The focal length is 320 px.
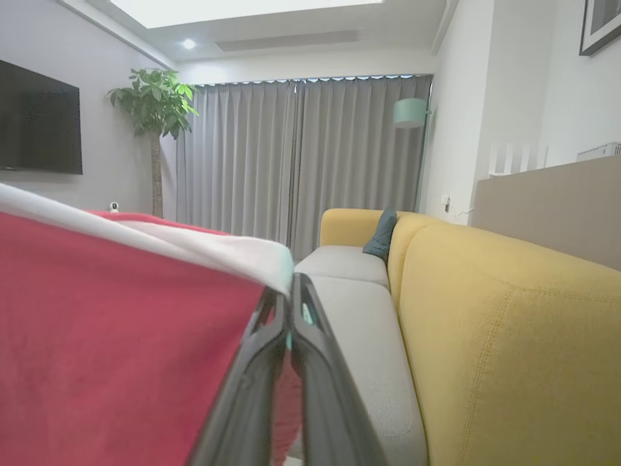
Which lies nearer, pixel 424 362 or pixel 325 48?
pixel 424 362

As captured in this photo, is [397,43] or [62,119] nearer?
[62,119]

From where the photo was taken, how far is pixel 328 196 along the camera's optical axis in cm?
385.6

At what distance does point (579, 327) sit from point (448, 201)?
1881 millimetres

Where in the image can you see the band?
(181, 243)

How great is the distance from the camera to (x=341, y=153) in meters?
3.798

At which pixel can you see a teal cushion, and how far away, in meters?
(383, 233), 2.395 meters

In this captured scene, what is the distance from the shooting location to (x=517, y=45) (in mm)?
1647

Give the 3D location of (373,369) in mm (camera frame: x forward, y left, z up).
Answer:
(770, -155, -336)

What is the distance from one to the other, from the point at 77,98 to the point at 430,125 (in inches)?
127.83

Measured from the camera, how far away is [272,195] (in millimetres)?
3971

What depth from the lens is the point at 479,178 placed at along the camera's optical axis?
67.59 inches

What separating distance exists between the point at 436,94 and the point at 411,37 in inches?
27.85

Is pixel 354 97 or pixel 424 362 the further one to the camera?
pixel 354 97

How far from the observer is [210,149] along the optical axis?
4.055 m

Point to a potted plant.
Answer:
(153, 110)

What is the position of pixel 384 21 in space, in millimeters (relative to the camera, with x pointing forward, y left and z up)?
(3135, -681, 1963)

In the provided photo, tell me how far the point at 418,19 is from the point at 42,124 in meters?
3.306

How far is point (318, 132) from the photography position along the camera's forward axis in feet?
12.544

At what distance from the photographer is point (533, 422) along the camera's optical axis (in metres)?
0.460
